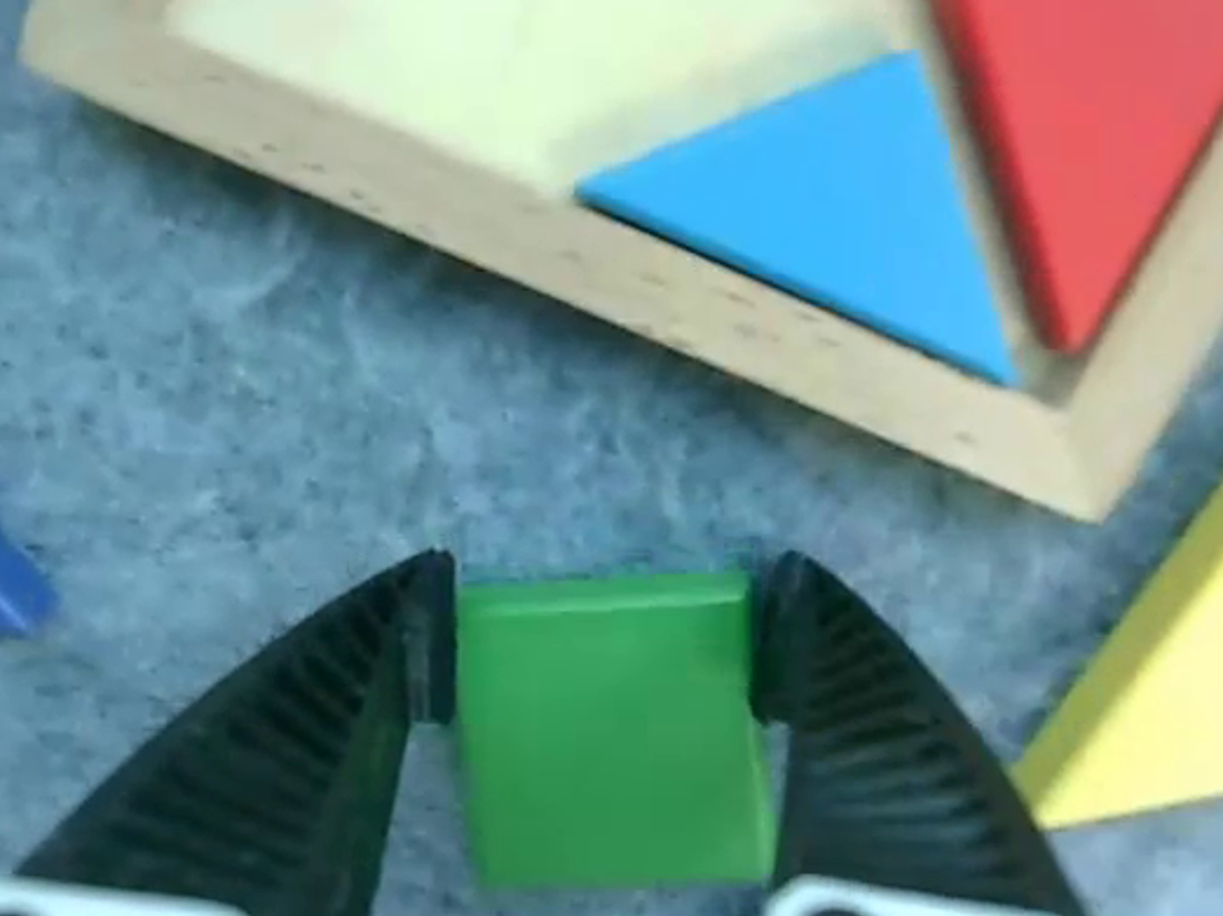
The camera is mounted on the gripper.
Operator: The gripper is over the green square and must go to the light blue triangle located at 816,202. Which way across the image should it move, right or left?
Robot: right
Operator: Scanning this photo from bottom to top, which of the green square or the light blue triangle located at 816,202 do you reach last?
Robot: the light blue triangle
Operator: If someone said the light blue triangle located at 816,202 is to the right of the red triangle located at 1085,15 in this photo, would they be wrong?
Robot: yes
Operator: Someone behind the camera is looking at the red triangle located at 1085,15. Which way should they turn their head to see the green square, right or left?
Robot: left
